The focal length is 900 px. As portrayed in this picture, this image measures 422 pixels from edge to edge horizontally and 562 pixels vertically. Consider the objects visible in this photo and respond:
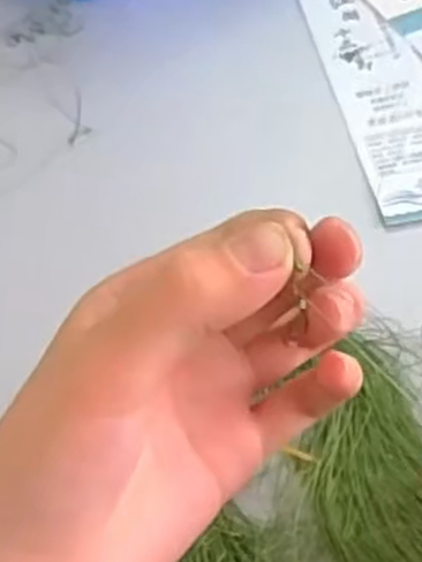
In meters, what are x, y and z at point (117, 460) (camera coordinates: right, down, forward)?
(-0.021, 0.040, 0.199)

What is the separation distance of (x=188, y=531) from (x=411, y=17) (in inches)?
13.60

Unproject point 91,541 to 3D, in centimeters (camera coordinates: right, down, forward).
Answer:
(-2.7, 6.0, 20.3)

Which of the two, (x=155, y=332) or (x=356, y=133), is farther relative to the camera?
(x=356, y=133)

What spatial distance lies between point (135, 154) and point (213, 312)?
263mm

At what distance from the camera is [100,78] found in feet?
1.563

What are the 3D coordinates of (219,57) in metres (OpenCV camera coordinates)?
(0.005, -0.117, 0.485)

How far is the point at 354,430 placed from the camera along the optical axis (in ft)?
1.030

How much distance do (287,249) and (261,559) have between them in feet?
0.418

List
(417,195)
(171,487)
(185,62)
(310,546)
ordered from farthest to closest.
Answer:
(185,62) → (417,195) → (310,546) → (171,487)

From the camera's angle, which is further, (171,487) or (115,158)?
(115,158)

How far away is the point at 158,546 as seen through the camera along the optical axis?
224 mm

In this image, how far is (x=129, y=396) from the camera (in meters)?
0.194

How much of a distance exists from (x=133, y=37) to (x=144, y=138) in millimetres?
81

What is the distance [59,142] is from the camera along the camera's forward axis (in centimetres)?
44.8

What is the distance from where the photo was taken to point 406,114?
435mm

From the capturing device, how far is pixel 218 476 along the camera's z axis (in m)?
0.241

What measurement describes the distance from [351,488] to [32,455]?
139 millimetres

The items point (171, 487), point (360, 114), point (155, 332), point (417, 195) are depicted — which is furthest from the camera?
point (360, 114)

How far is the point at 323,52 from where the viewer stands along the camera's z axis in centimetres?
47.4

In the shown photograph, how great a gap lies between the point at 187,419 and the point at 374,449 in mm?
98

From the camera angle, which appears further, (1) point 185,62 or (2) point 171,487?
(1) point 185,62

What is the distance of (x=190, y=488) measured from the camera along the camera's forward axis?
23.4 centimetres
